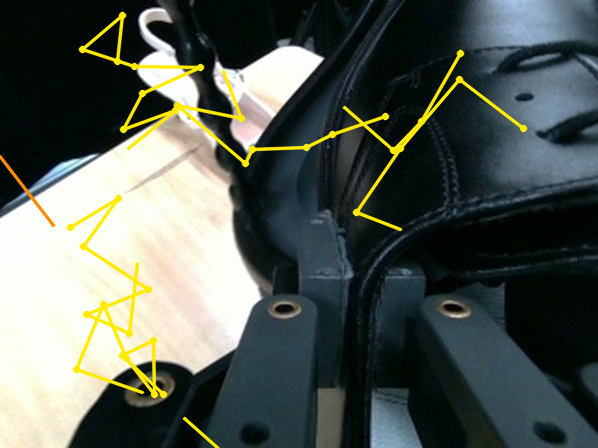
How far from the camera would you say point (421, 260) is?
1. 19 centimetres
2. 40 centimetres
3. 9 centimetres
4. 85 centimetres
3.

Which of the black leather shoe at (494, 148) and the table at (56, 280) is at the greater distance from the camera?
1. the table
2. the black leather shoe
1.

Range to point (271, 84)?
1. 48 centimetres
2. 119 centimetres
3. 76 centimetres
1.

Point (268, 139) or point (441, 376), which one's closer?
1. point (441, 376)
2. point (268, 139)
1.

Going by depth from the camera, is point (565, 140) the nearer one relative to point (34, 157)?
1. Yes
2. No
1.

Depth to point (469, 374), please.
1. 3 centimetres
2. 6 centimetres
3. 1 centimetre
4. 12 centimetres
2.

